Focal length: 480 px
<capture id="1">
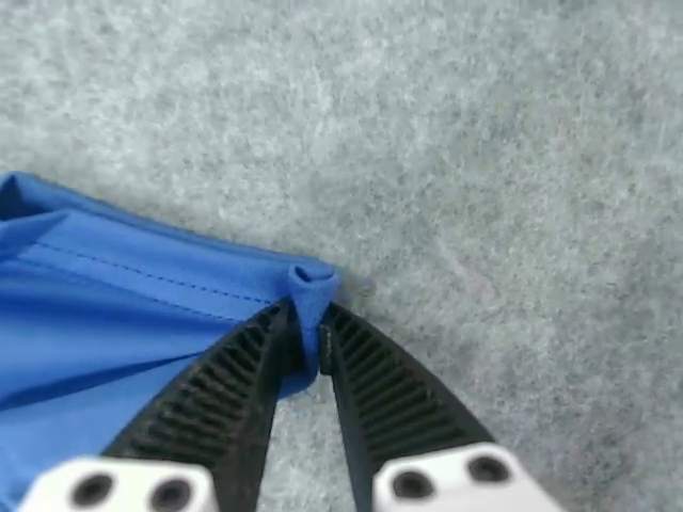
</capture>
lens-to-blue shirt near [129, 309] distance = 0.118 m
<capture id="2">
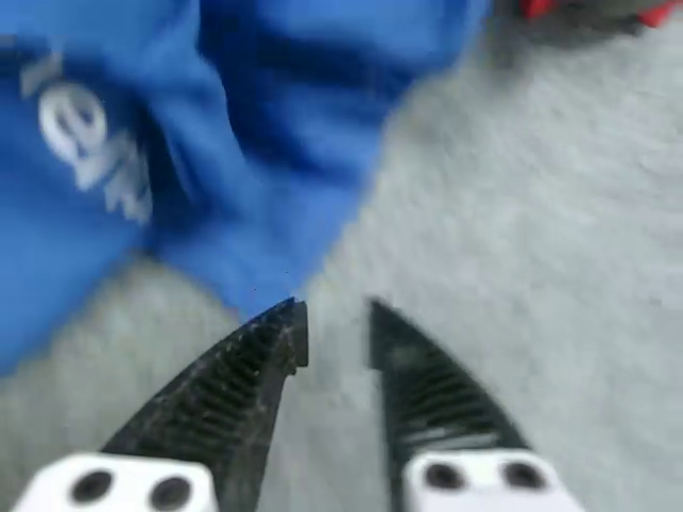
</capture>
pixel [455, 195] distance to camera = 0.179 m
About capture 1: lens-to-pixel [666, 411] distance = 0.131 m
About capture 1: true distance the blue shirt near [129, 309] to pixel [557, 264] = 0.106 m
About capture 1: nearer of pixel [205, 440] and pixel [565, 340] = Pixel [205, 440]
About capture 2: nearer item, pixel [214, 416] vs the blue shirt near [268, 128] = Pixel [214, 416]
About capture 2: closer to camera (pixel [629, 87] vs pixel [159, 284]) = Pixel [159, 284]
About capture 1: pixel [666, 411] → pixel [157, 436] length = 0.130 m
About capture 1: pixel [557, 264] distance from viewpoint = 0.122 m
